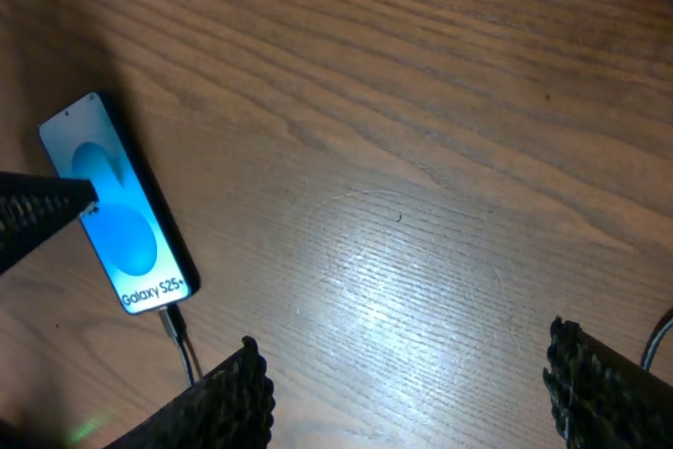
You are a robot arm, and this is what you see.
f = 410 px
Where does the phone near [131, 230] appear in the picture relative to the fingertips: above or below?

above

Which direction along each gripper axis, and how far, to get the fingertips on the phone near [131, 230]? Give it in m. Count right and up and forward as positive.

(-0.19, -0.05, 0.19)

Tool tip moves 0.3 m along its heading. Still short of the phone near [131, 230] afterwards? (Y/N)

N

